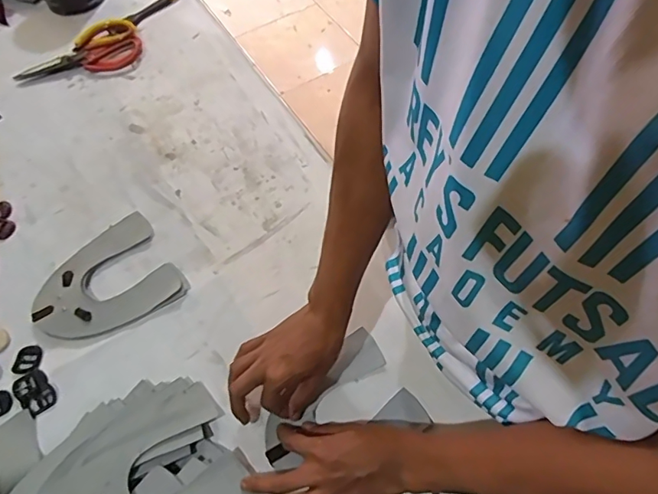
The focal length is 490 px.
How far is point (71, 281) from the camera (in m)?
0.624
